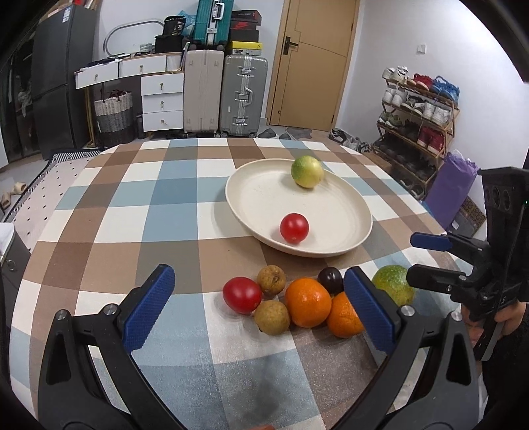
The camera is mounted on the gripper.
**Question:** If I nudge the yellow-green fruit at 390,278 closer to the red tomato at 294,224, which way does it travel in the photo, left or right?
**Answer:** left

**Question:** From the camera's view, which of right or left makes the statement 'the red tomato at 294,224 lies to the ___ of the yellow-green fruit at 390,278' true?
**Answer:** left

